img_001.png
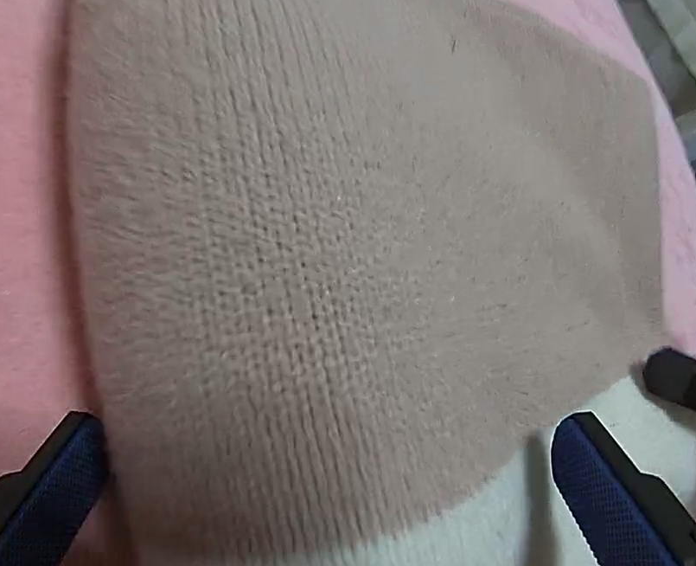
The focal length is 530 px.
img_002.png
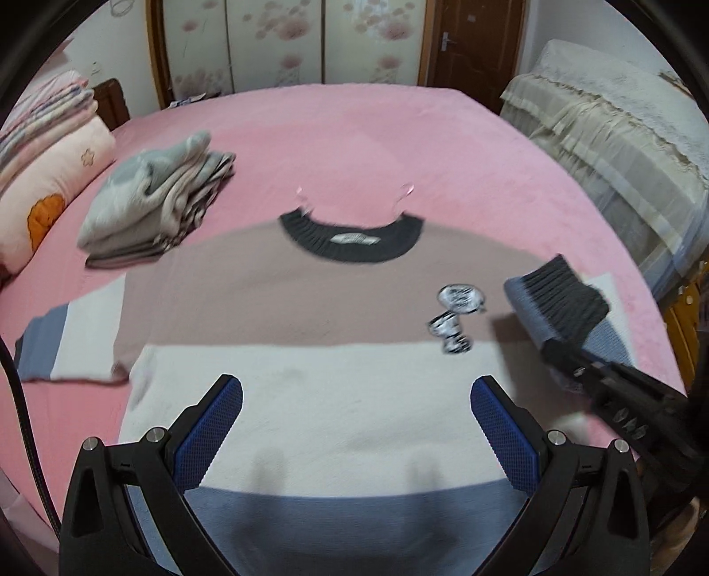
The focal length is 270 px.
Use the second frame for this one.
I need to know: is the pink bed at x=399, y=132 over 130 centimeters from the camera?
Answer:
No
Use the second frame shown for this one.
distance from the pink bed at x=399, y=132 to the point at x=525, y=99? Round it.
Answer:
Roughly 137 centimeters
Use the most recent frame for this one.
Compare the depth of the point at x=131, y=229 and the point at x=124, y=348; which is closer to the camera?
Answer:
The point at x=124, y=348
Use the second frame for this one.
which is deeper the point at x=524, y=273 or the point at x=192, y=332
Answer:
The point at x=524, y=273
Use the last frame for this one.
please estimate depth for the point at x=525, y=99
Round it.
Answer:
Roughly 108 centimeters
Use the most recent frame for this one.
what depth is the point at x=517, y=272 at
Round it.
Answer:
Roughly 28 centimeters
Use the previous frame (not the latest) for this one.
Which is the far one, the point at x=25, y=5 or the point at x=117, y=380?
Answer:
The point at x=25, y=5
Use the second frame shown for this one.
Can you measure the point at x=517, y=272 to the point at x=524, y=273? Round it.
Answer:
Roughly 1 centimeter
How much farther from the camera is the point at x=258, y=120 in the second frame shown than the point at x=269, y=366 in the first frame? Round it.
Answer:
59 centimeters
